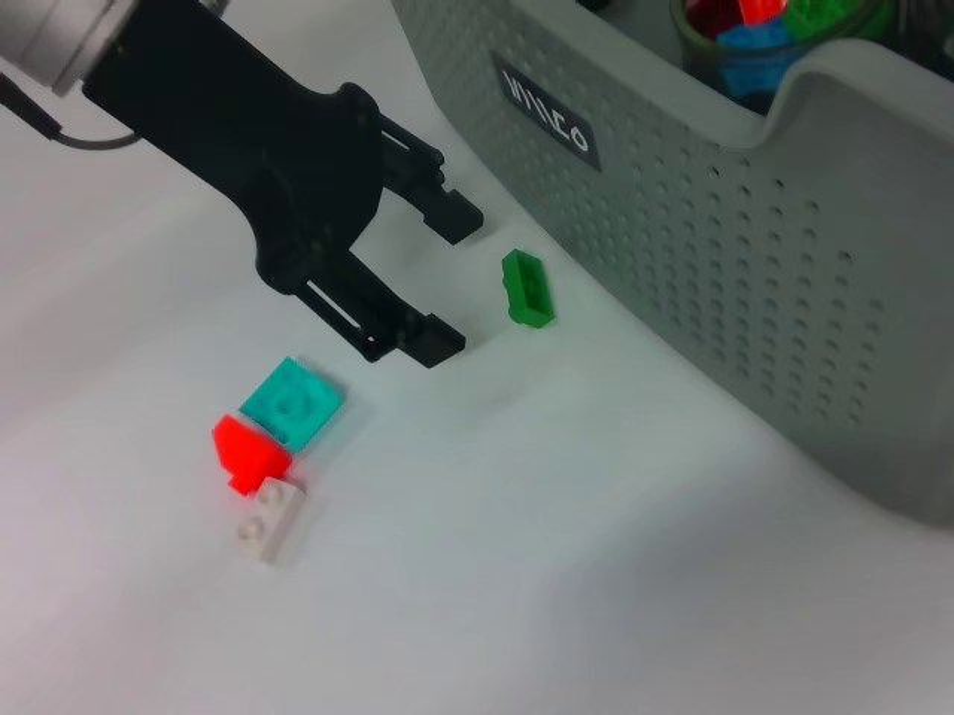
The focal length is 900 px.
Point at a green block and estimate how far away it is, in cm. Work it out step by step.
Location: (525, 288)
Edges: (519, 251), (534, 327)
Apparent size = sqrt((534 - 519)**2 + (327 - 251)**2) = 77 px
Physical size ~ 3.4 cm
Depth = focal length * physical size / apparent size = 900 * 3.4 / 77 = 39.7 cm
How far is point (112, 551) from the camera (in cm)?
38.2
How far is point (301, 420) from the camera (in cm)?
37.8
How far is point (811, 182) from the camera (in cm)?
20.3
